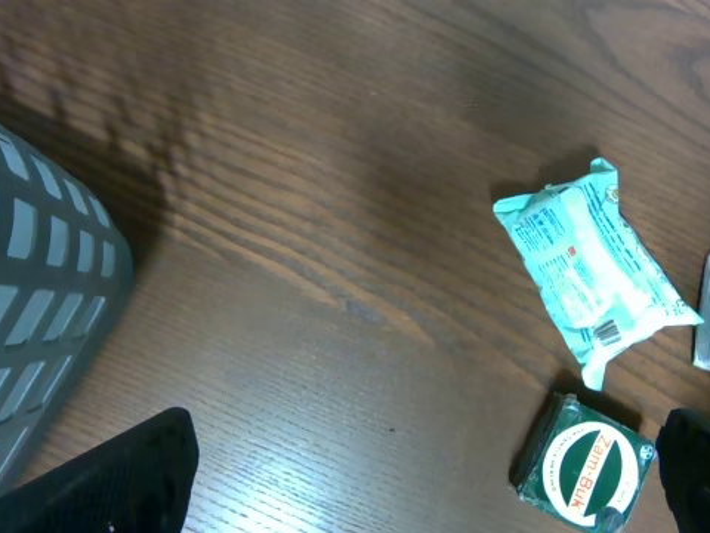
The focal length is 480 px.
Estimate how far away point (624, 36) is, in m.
0.337
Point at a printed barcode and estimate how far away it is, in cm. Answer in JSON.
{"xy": [605, 332], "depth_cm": 27.3}
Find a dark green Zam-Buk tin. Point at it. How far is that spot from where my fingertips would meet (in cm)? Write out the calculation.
Where the fingertips would meet: pixel (419, 437), depth ≈ 9.5 cm
Dark green Zam-Buk tin: pixel (579, 474), depth ≈ 26.7 cm
Forward = object depth - fingertip depth = 26.7 - 9.5 = 17.2 cm
Right of the fingertips ≈ 8.7 cm
Down from the fingertips ≈ 8.2 cm
Total distance = √(forward² + right² + down²) = √(17.2² + 8.7² + 8.2²) = 20.9 cm
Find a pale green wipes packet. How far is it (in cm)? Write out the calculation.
Position in the image: (613, 301)
Edges: (555, 186), (638, 341)
Size in the image = √((638 - 555)² + (341 - 186)²) = 176 px
True size ≈ 10.0 cm
Depth = focal length · true size / size in the image = 480 · 10.0 / 176 = 27.3 cm
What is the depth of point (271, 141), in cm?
30.2
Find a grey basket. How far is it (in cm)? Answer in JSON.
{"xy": [40, 273], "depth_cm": 17.9}
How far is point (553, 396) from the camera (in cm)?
29.3
